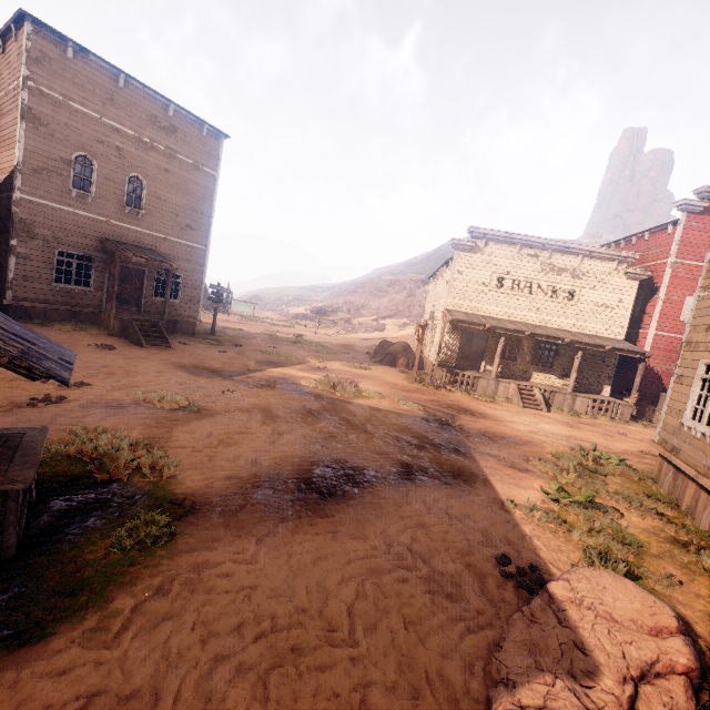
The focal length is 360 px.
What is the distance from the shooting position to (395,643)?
10.8 ft

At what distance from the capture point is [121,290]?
22672mm

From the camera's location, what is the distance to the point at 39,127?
13.4 metres

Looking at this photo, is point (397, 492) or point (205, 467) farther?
point (397, 492)

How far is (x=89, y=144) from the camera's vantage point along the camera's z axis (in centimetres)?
1469

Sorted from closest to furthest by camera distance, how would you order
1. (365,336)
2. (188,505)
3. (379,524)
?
(188,505) < (379,524) < (365,336)

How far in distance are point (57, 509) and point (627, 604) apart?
6590 mm

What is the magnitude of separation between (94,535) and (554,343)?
71.5 ft

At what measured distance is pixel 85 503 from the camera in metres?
4.50

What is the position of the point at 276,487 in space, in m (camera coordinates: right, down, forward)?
(-1.26, 2.13, 5.71)

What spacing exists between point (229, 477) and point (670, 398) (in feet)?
36.2

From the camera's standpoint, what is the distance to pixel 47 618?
296 cm

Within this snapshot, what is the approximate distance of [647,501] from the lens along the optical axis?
7.97 metres

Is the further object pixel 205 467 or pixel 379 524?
pixel 205 467

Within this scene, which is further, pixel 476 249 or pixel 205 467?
pixel 476 249

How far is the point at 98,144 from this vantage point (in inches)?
587

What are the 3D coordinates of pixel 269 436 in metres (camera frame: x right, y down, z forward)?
(-1.87, 1.77, 7.72)

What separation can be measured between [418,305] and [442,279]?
2871 centimetres

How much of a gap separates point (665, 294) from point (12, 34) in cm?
3207

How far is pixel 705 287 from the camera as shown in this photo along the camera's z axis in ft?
29.3

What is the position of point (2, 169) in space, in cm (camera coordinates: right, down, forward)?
(-1410, -744, 1421)

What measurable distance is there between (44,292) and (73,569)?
15575mm

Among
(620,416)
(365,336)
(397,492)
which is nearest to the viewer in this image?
(397,492)
